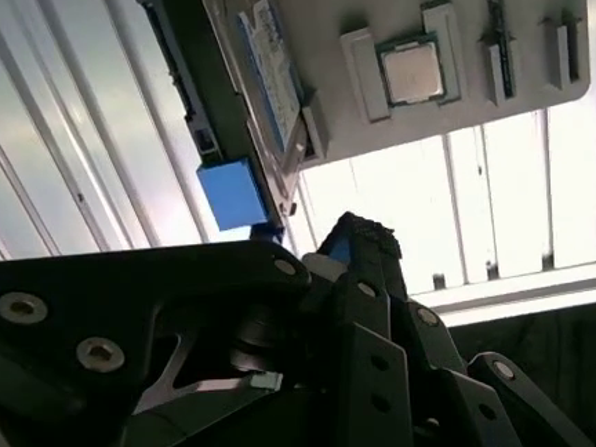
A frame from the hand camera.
- The processor chip width? Roughly is fine. Don't use digits.
- three centimetres
- Find the distance between the processor chip and the camera. Roughly is fine. Don't use digits.
- thirty-two centimetres
